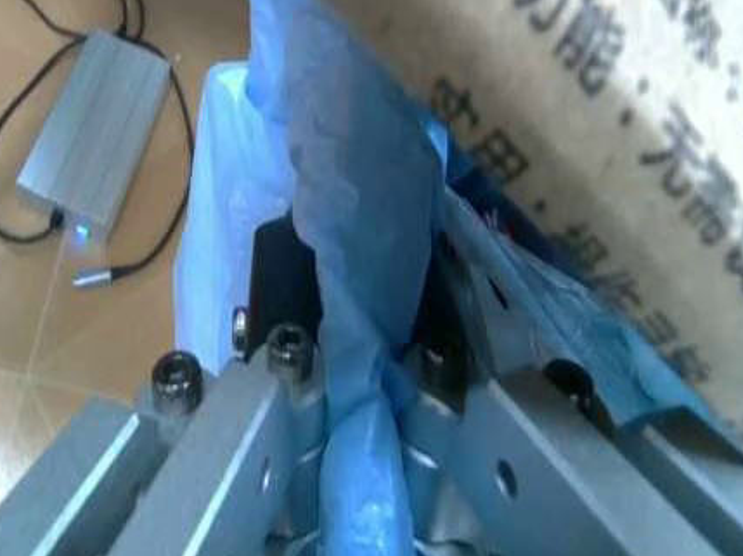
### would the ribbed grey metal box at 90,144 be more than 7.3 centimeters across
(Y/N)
Y.

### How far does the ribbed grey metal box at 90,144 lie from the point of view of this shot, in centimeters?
Looking through the camera, the ribbed grey metal box at 90,144 is about 82.5 centimeters away.

